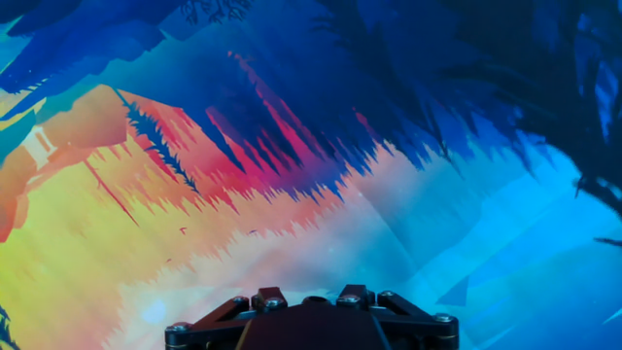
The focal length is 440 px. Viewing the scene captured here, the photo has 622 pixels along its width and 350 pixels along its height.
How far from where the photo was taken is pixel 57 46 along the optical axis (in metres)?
0.403

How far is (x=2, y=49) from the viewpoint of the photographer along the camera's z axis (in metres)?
0.402

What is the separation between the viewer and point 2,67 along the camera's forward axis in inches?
15.83

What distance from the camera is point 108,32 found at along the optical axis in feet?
1.322

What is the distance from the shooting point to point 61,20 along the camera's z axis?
0.402 meters

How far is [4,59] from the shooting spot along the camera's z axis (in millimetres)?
402

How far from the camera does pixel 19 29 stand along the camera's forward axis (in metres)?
0.401

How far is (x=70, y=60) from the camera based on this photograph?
404mm
